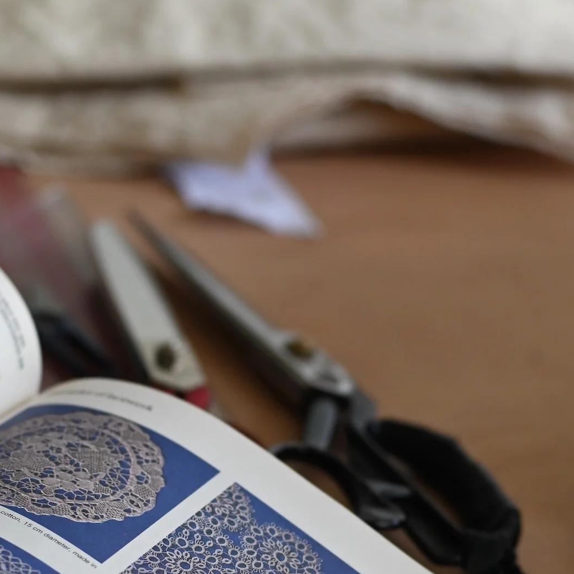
Query: Who's closer to the camera, the scissors located at <376, 449> or the small white paper piece located at <244, 195>? Answer in a sentence.
Result: The scissors is closest.
